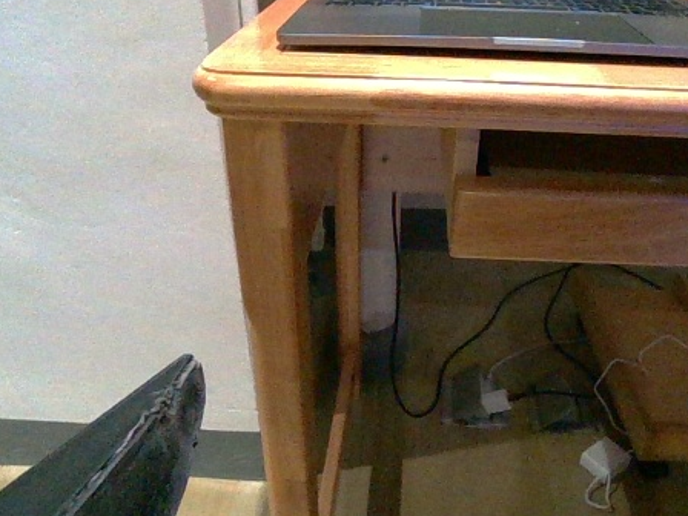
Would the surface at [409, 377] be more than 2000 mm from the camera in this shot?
No

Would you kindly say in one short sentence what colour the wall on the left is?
The wall on the left is white.

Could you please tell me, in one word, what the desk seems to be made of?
Wood

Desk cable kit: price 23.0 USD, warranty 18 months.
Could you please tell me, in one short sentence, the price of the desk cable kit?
The desk cable kit costs 23.0 USD.

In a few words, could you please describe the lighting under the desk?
Dim and shadowy.

